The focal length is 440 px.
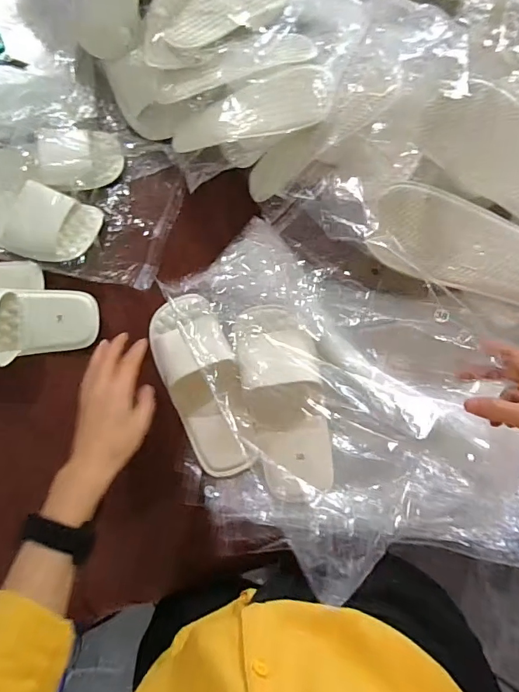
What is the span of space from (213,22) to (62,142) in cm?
27.6

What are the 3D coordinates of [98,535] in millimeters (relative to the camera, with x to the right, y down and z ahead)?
(-193, 221, 512)

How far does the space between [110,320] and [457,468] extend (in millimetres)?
454

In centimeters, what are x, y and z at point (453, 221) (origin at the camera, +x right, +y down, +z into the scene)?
(21.4, -14.4, 51.3)

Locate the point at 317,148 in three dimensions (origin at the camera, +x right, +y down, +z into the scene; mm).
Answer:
(68, -247, 536)

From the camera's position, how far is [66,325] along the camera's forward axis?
0.553 meters

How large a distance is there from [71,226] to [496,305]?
1.830 feet

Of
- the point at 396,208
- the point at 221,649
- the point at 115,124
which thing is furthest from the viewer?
the point at 115,124

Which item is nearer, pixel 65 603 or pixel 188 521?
pixel 65 603

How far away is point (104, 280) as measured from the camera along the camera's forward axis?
58.1 cm

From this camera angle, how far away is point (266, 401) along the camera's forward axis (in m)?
0.551

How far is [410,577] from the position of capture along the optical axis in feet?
1.573

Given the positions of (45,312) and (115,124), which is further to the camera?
(115,124)

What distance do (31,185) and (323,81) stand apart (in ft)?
1.351

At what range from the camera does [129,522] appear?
1.739 feet

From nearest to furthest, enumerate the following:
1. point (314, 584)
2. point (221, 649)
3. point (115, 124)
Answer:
point (221, 649) < point (314, 584) < point (115, 124)

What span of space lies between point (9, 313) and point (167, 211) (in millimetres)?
262

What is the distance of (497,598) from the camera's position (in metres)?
1.374

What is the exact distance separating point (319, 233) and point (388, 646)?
41.4 centimetres

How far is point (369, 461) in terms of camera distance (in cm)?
54.2

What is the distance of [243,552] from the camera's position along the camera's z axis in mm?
525

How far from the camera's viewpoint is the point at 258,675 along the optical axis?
31.5 cm

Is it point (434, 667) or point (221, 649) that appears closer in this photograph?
point (221, 649)
